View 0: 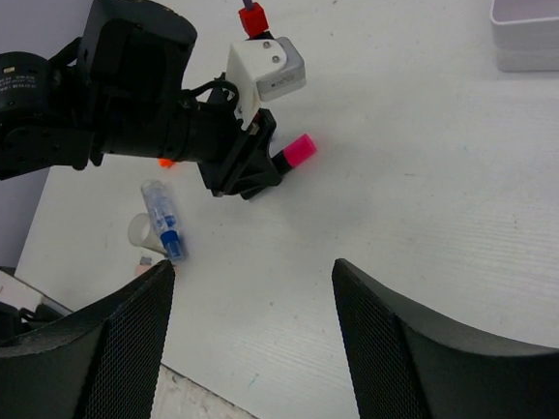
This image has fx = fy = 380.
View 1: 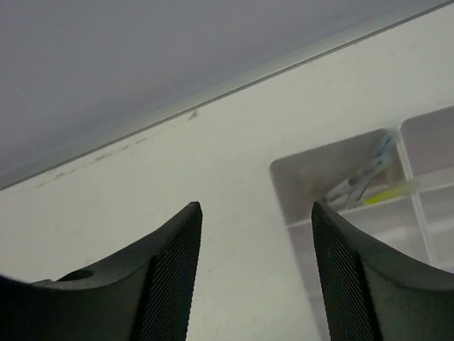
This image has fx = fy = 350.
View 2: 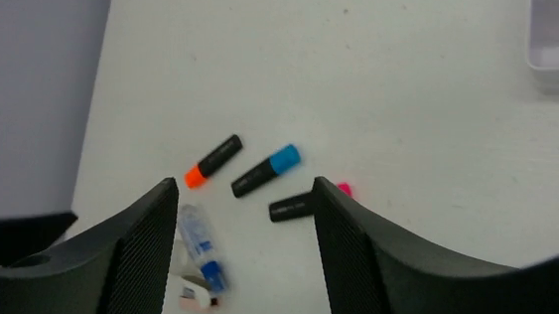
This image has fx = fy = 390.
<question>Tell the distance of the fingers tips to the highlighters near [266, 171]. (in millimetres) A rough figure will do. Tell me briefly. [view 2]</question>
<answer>About 331 millimeters from the highlighters near [266, 171].</answer>
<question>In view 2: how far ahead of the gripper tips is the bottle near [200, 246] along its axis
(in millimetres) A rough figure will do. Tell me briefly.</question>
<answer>Close to 127 millimeters.</answer>
